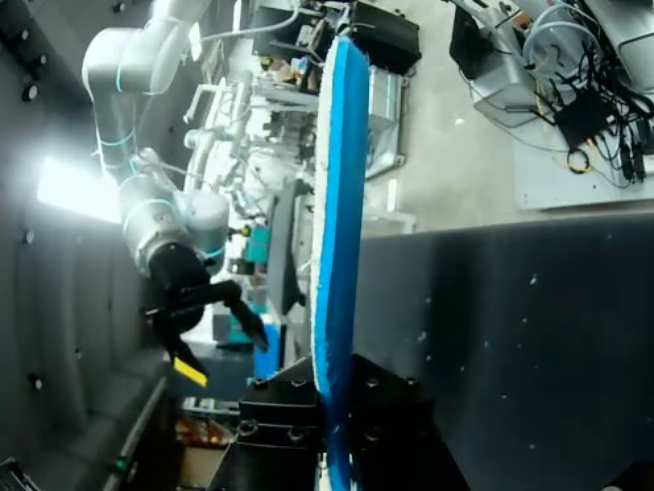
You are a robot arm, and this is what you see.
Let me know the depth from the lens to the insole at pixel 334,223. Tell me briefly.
Depth: 7 cm.
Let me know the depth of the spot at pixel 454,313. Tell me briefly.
Depth: 23 cm.
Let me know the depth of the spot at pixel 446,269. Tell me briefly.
Depth: 25 cm.
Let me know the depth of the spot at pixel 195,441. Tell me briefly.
Depth: 310 cm.
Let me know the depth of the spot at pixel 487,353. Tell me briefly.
Depth: 18 cm.
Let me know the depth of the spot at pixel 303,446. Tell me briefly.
Depth: 6 cm.
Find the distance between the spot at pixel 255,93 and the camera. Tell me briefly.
184 cm from the camera.
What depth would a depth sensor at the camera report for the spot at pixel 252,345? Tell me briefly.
About 196 cm from the camera.
